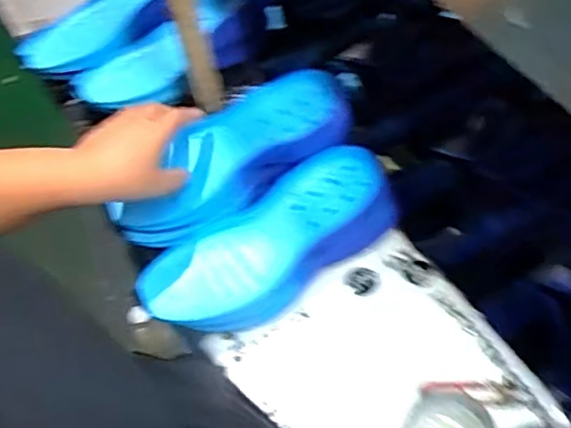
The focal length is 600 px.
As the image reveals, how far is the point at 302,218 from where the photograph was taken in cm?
61.5

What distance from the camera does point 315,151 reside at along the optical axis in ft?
2.04

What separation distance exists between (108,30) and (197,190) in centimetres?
30.6

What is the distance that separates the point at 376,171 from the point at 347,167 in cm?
3.1

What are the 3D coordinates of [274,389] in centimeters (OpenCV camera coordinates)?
(-1.1, 17.2, 57.9)

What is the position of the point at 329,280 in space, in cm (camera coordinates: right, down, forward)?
(4.7, 7.1, 63.4)

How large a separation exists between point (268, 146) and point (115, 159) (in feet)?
0.50

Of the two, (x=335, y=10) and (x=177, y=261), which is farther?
(x=335, y=10)

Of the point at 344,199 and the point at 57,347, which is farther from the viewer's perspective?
the point at 344,199

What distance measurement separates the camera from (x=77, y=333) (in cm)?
28.6

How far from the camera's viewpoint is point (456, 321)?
590 mm

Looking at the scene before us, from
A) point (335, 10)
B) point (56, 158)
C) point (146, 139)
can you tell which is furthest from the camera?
point (335, 10)

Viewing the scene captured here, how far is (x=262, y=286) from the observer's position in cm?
58.6

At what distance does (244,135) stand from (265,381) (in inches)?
10.04

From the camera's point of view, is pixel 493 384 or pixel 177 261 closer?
pixel 493 384

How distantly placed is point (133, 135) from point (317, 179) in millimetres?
188

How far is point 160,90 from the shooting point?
73.2cm

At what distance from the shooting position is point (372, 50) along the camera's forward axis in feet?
2.68

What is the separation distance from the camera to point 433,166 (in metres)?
0.74

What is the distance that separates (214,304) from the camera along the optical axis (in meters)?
0.58

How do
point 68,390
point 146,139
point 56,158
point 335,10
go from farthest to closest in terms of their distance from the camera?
point 335,10, point 146,139, point 56,158, point 68,390

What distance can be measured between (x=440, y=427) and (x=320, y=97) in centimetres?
34.0

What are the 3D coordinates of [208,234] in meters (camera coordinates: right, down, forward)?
(-0.080, 0.021, 0.624)
